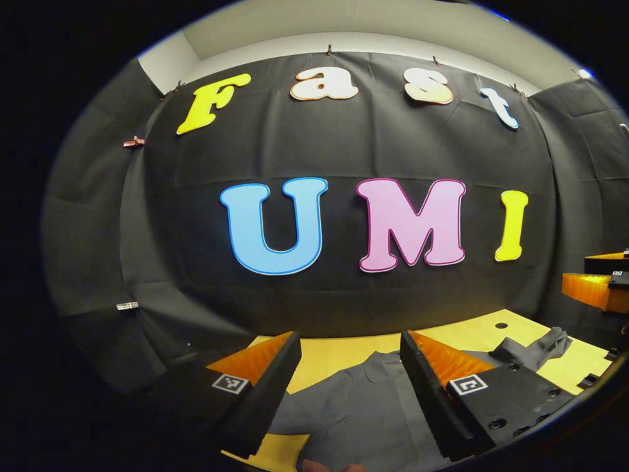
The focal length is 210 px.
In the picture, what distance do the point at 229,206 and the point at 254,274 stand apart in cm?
25.5

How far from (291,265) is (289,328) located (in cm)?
30.5

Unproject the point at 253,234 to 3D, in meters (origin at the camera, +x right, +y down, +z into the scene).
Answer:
(-0.187, -0.006, 0.625)

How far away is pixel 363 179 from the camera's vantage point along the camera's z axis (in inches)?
22.95

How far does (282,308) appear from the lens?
69.2 cm

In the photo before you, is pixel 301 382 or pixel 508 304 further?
pixel 508 304

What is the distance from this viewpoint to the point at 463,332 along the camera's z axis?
54.2 centimetres

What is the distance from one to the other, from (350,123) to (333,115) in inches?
2.59

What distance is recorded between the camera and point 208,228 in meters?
0.64

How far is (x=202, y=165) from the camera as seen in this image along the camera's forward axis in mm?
618

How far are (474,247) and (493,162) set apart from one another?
36.3 cm

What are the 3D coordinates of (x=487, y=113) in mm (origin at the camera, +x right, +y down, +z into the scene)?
(633, -561, 463)

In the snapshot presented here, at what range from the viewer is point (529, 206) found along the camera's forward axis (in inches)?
18.86

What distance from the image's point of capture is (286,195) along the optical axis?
60.8 centimetres

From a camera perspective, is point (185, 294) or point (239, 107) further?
point (185, 294)

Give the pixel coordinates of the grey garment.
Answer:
(359, 413)

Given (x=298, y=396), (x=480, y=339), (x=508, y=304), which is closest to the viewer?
(x=298, y=396)

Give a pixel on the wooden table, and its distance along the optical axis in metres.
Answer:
(339, 357), 0.581 metres

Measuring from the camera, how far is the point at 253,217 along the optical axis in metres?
0.62
